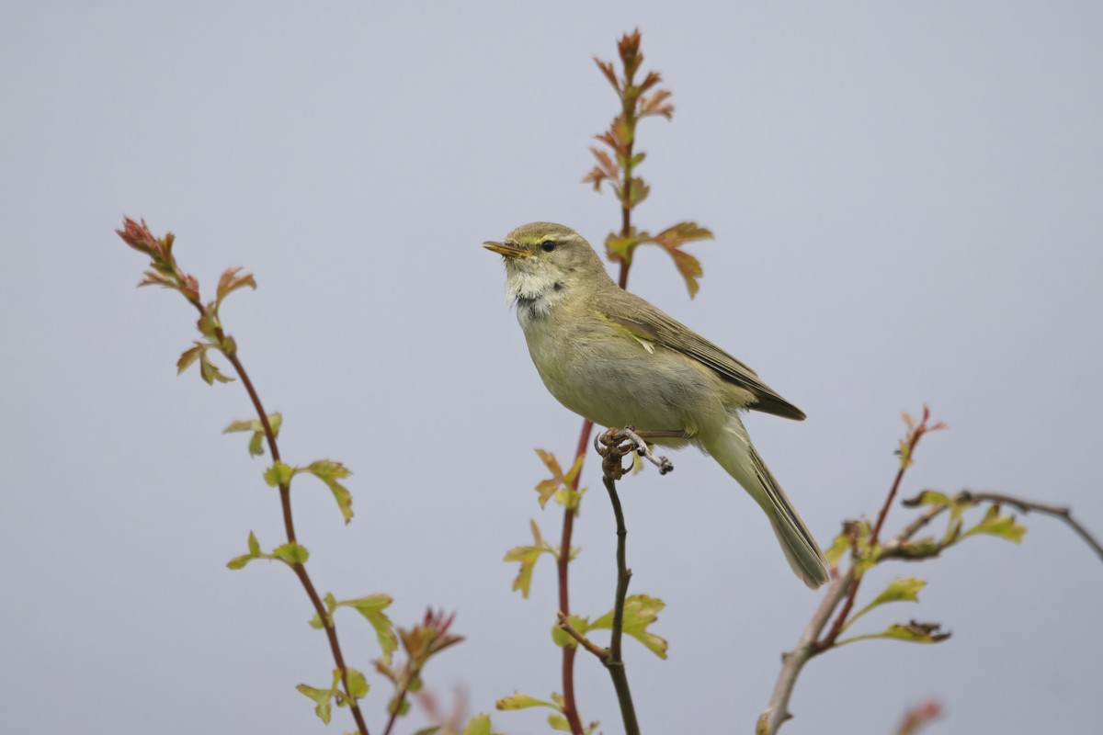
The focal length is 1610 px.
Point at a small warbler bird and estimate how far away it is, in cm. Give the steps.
Position in the image: (645, 368)
Edge pixels: (486, 243), (827, 576)
Apparent size = sqrt((827 - 486)^2 + (576 - 243)^2) = 477 px
Physical size: about 11.0 cm
Distance from the camera = focal length * physical size / apparent size = 1610 * 11.0 / 477 = 37.1 cm
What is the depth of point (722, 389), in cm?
37.4
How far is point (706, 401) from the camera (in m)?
0.369
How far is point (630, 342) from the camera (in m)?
0.365
